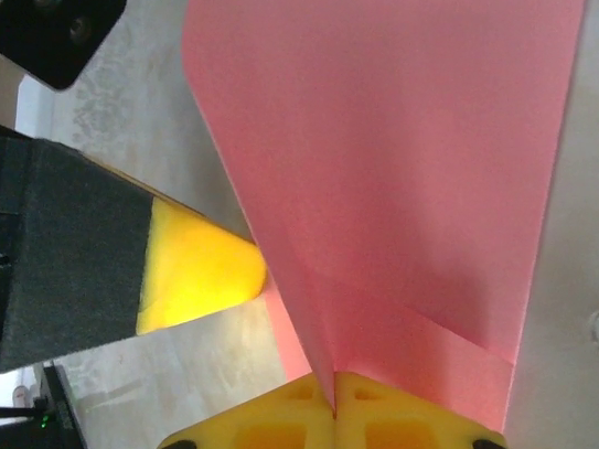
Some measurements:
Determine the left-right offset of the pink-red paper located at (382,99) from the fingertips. right 1.2 centimeters
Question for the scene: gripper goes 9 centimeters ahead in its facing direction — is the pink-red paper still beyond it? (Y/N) N
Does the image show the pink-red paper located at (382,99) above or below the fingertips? above
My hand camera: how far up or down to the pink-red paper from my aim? up 5.6 centimeters
